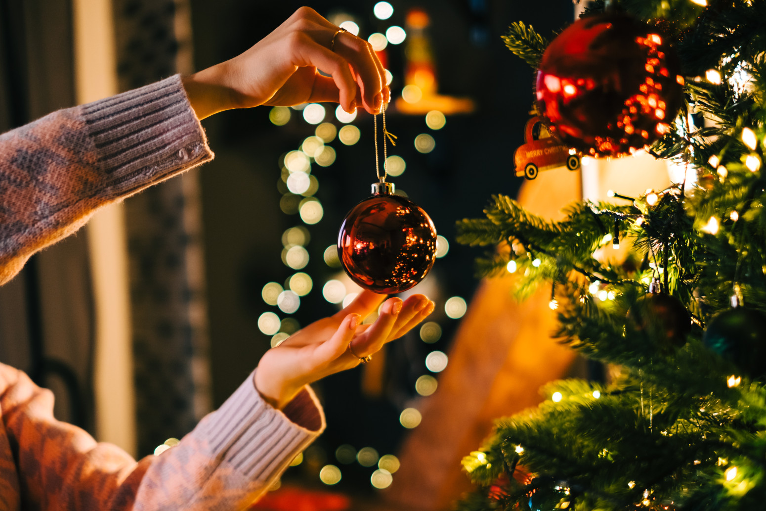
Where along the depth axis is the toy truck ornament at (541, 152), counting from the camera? 58.6 centimetres
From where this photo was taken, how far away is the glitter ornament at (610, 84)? 44.7 centimetres
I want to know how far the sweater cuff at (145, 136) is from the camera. 54.2 centimetres
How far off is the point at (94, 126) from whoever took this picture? 53.3 centimetres
